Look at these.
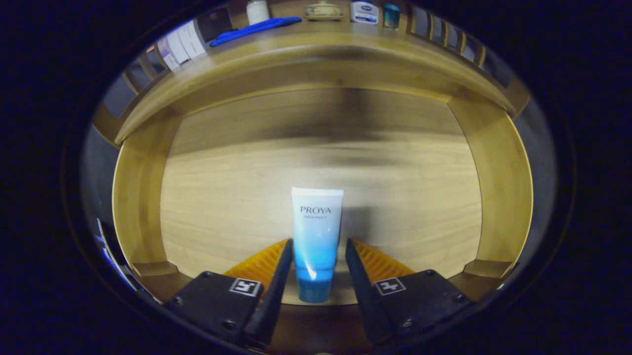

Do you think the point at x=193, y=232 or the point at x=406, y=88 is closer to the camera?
point at x=193, y=232
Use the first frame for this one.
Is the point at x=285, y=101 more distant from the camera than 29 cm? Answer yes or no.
no
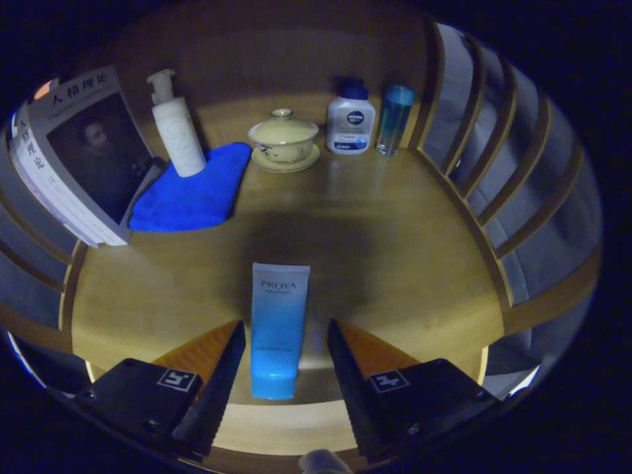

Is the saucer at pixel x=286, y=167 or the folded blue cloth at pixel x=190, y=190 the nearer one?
folded blue cloth
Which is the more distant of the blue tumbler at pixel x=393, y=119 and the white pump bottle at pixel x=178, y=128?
blue tumbler
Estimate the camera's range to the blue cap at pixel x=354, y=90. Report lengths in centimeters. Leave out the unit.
18.7
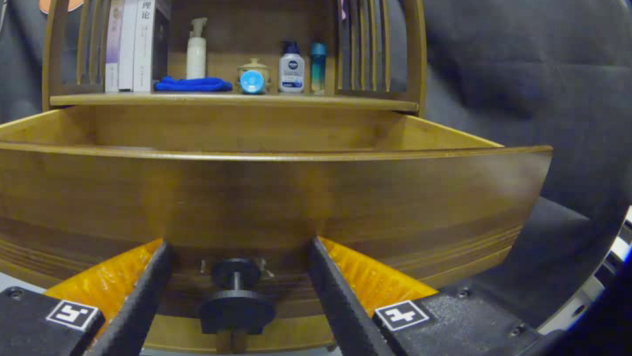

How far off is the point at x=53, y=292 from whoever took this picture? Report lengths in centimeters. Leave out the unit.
6.2
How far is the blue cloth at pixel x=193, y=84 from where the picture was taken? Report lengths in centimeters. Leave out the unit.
47.2
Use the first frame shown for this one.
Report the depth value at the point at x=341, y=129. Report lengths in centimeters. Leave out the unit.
17.4
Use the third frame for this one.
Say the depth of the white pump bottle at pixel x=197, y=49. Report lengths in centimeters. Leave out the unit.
52.3
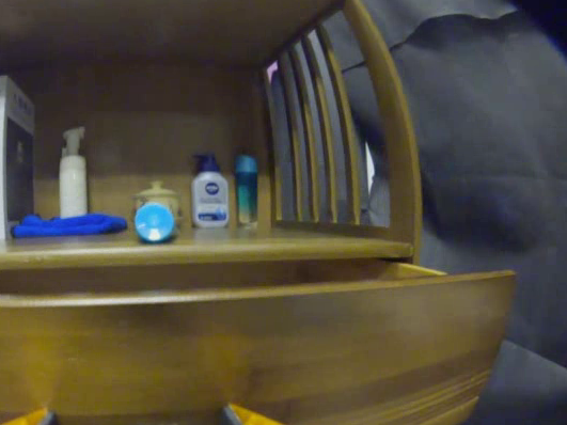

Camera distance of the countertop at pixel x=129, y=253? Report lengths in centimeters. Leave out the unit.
21.5
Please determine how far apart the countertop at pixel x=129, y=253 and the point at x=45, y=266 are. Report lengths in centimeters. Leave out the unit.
6.2
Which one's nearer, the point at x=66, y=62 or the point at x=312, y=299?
point at x=312, y=299
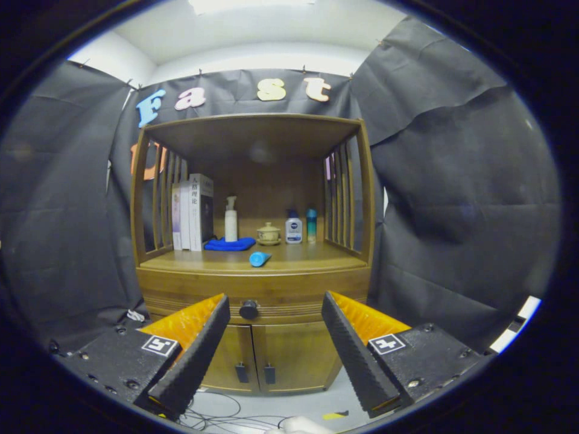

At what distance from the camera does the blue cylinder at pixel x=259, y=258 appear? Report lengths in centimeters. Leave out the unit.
39.5
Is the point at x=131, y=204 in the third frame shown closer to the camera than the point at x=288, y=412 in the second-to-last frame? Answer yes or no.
yes
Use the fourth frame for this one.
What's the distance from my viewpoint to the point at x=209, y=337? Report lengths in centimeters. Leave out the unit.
12.5
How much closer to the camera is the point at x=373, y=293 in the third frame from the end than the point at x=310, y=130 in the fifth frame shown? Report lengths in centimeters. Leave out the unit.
36.0
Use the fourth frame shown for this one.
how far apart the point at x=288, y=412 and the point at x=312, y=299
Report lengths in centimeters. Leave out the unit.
6.7
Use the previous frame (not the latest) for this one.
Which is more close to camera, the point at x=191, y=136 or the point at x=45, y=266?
point at x=45, y=266
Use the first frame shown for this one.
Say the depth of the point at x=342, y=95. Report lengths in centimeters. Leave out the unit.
18.8
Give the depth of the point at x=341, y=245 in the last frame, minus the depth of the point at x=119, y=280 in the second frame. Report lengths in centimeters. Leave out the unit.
40.8
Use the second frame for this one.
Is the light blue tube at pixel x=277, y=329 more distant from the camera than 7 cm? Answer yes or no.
yes
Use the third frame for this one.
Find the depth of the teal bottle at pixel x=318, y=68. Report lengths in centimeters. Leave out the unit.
64.4
